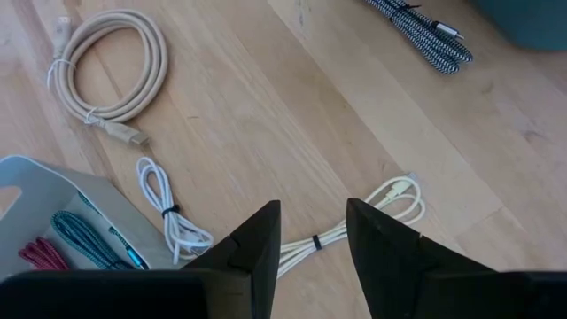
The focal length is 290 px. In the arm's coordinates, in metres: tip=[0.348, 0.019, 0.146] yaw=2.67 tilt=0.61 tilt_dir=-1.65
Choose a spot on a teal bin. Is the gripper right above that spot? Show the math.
Teal bin: at (530, 20)
Spot straight below the gripper: (340, 215)
Gap right in the image ≈ 0.151 m
Gap up in the image ≈ 0.148 m
Image right, in the arm's axes = (cos(yaw), sin(yaw)) = (cos(2.67), sin(2.67)) = (-0.891, 0.454)
Image up, in the arm's axes = (-sin(yaw), cos(yaw)) = (-0.454, -0.891)
Move = gap right × image right + gap up × image up = 0.151 × (-0.891, 0.454) + 0.148 × (-0.454, -0.891) = (-0.202, -0.063) m
Goal = tip + move = (0.348, 0.019) + (-0.202, -0.063) = (0.146, -0.044) m
Length of the move = √((-0.202)² + (-0.063)²) = 0.212 m
Lined up (within 0.02 m)? 0.212 ≥ 0.02, so no
